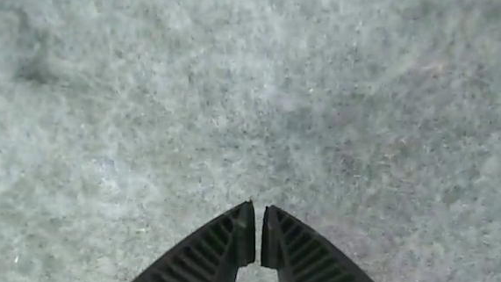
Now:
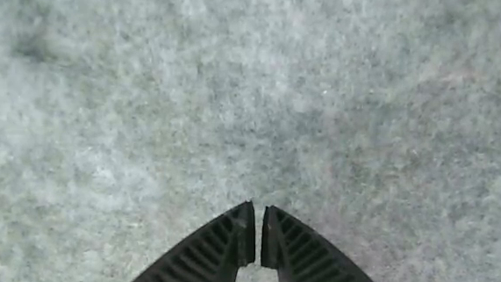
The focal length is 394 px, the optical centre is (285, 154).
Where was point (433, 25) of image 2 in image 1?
[409, 17]
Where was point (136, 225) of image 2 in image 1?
[143, 230]
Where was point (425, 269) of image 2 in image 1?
[424, 253]
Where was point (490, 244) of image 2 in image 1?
[486, 225]
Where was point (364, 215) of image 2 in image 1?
[360, 205]
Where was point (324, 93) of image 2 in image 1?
[310, 91]
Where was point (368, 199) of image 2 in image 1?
[362, 190]
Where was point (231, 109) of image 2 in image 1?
[223, 113]
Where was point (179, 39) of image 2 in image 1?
[168, 51]
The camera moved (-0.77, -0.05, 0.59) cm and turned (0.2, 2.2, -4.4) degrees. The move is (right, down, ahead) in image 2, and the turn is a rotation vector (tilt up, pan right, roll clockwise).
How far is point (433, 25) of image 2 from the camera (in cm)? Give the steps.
Match in image 1: (409, 17)
Lens distortion: small
Corrected for the turn = (409, 17) rotated by (-0.2, -2.2, 4.4) degrees = (402, 29)
Disparity in x = 402 - 433 = -31 px
Pixels from centre = 402 - 285 = 117 px
Depth = (focal length * move right - pixels from centre * move ahead) / disparity = (394 * (-0.77) - 117 * 0.59) / (-31) = (-303.38 - 69.03) / (-31) = -372.41 / (-31) = 12.0 cm
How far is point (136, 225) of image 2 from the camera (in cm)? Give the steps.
Match in image 1: (143, 230)
Lens distortion: small
Corrected for the turn = (143, 230) rotated by (-0.2, -2.2, 4.4) degrees = (120, 221)
Disparity in x = 120 - 136 = -16 px
Pixels from centre = 120 - 285 = -165 px
Depth = (focal length * move right - pixels from centre * move ahead) / disparity = (394 * (-0.77) - (-165) * 0.59) / (-16) = (-303.38 - (-97.35)) / (-16) = -206.03 / (-16) = 12.9 cm
